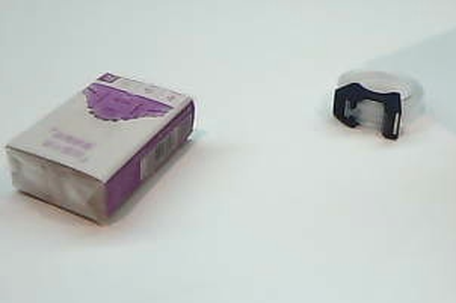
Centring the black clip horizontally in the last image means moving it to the left.
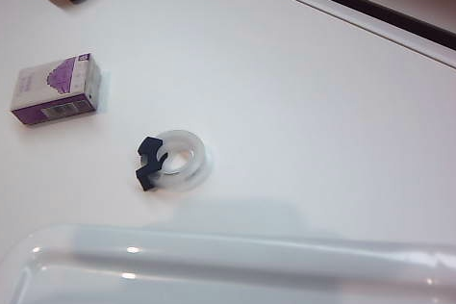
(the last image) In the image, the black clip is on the left.
